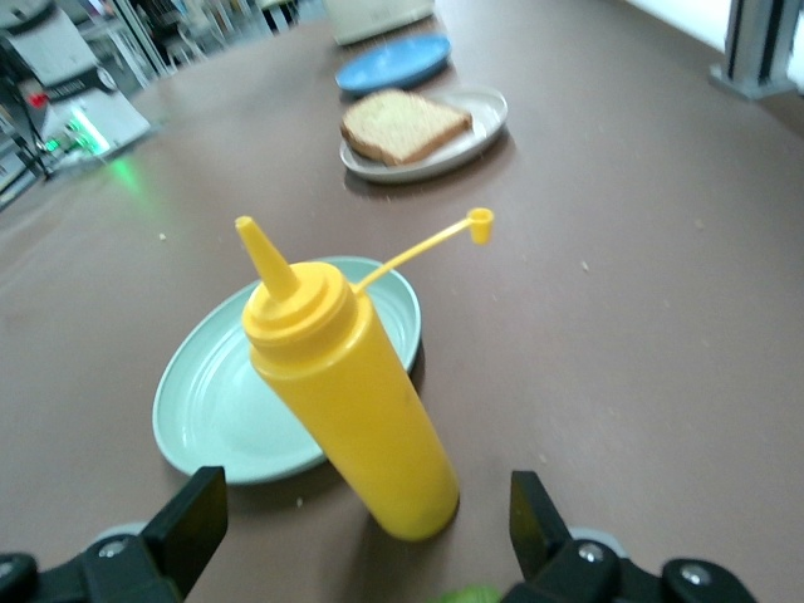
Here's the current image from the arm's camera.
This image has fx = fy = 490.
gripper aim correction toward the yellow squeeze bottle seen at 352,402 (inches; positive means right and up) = -0.3, 1.0
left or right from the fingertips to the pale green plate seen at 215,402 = left
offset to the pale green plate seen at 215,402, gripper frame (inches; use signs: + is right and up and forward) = -4.8, -1.3, 7.1
